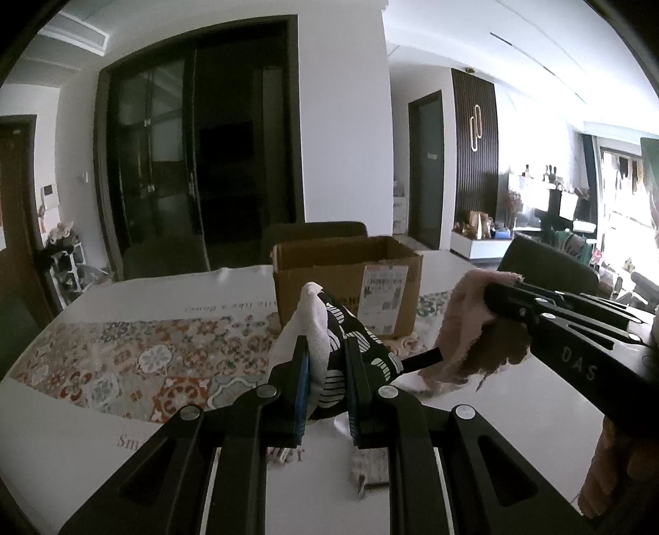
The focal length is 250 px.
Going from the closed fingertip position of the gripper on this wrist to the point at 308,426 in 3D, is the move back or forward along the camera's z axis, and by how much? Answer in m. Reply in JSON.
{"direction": "forward", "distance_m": 0.153}

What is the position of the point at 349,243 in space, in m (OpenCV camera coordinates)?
(0.046, -0.074, 0.500)

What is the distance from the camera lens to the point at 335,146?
1.412 metres

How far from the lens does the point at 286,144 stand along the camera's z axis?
1.476m

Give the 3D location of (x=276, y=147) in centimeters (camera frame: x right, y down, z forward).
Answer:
(-33.8, -89.1, 150.9)

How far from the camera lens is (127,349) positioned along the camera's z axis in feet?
1.315

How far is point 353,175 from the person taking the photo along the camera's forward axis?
150.7cm

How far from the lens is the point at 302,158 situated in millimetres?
1416

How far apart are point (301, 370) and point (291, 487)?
22.4cm

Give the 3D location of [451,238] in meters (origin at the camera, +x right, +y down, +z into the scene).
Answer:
(1.404, -0.464, 2.591)

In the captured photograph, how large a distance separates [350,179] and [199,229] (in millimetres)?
1074

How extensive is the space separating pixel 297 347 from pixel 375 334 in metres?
0.343

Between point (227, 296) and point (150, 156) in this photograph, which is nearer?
point (227, 296)

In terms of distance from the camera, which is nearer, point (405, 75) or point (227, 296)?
point (227, 296)

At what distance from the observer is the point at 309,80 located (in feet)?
3.938

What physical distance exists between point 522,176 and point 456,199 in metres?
1.110

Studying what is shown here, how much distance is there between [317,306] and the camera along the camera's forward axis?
0.126m

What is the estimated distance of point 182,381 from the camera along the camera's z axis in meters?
0.343

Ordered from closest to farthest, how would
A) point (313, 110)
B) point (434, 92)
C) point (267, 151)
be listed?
point (313, 110) → point (267, 151) → point (434, 92)

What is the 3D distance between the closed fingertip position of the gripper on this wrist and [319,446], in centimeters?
20.7

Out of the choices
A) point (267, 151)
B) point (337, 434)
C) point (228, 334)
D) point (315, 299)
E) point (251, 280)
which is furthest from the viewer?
point (267, 151)

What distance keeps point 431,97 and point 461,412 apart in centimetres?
354.7

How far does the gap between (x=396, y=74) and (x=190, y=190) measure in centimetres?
308.5

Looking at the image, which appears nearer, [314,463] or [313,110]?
[314,463]

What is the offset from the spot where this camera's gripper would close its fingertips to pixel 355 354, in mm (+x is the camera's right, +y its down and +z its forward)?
(12, -4, -29)

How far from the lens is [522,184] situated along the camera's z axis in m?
2.320

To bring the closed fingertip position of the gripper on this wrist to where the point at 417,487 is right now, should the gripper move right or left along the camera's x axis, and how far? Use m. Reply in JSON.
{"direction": "right", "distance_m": 0.021}
